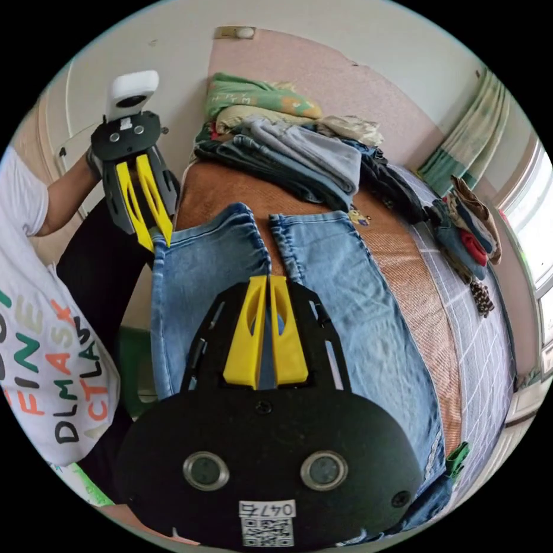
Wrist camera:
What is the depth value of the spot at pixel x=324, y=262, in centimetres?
The depth of the spot at pixel x=324, y=262 is 43.7 cm.

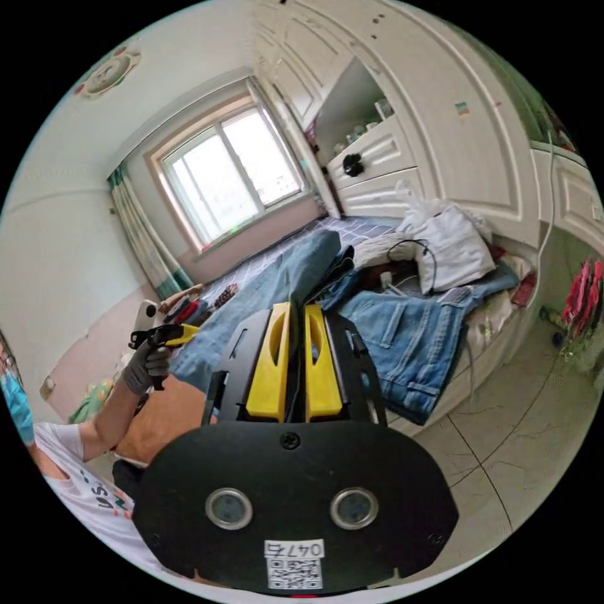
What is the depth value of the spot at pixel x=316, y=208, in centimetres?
The depth of the spot at pixel x=316, y=208 is 295.1 cm.

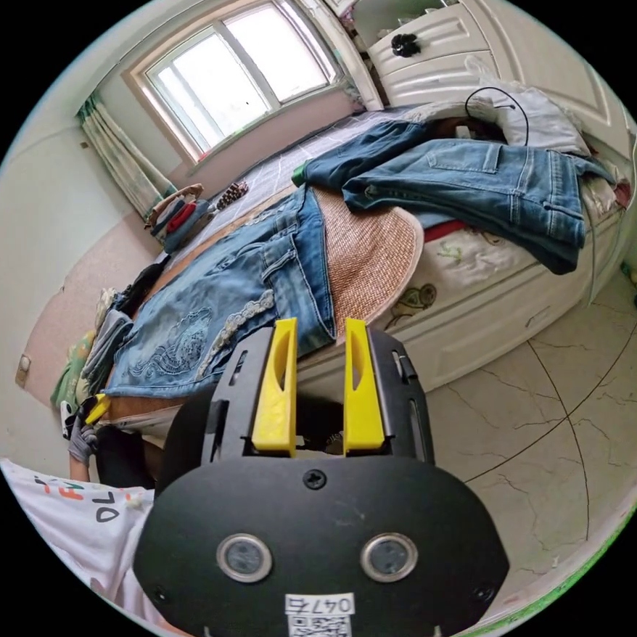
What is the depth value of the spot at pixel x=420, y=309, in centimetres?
The depth of the spot at pixel x=420, y=309 is 29.5 cm.

